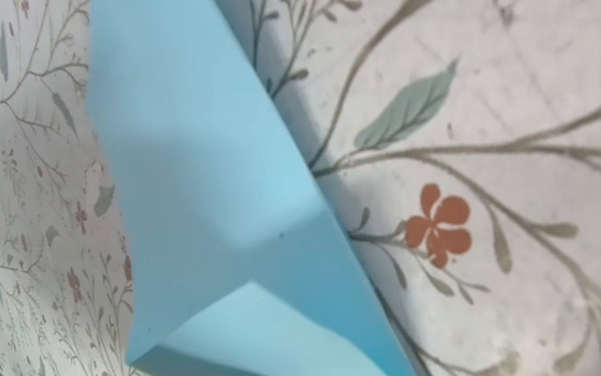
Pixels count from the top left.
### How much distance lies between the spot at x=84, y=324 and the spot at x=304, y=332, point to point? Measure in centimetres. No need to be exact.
The vector from the spot at x=84, y=324 to the spot at x=304, y=332 has a length of 20 centimetres.

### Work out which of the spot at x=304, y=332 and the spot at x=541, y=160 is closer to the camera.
Of the spot at x=304, y=332 and the spot at x=541, y=160, the shallower in depth is the spot at x=541, y=160.

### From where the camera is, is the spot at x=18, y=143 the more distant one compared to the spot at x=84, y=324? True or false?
True

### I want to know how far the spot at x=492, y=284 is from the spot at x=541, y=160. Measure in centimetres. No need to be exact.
The direct distance between the spot at x=492, y=284 and the spot at x=541, y=160 works out to 2 centimetres.

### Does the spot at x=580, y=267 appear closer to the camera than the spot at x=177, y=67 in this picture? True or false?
True

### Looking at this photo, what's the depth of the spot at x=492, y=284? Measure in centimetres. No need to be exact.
The distance from the camera to the spot at x=492, y=284 is 7 centimetres.

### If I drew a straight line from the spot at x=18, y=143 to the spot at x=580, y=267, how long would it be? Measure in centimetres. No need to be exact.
Taking depth into account, the spot at x=18, y=143 and the spot at x=580, y=267 are 34 centimetres apart.

